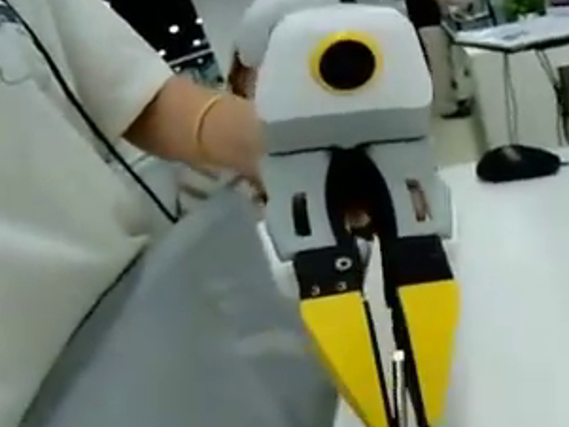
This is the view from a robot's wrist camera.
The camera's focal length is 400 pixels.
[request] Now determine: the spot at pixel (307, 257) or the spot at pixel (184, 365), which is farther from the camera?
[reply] spot at pixel (184, 365)
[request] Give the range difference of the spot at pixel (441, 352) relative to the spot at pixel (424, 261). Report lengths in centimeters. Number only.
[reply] -2.3
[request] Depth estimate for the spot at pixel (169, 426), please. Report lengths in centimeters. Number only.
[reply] 22.1
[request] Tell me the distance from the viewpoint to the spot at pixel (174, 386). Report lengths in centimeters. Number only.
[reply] 23.8
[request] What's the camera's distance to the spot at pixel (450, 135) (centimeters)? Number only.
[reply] 292.2
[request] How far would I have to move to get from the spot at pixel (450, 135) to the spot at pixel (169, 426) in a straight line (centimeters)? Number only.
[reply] 311.1
